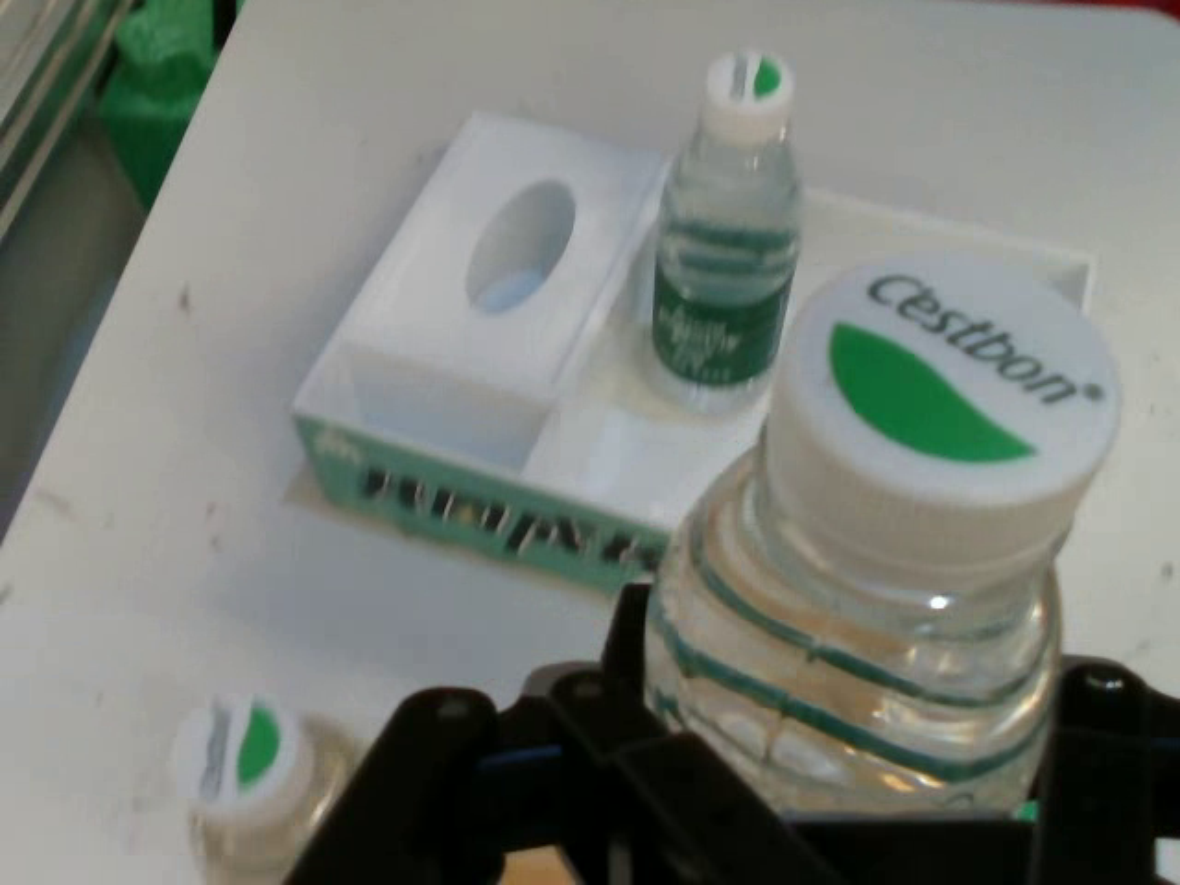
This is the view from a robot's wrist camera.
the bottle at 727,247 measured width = 0.056 m.
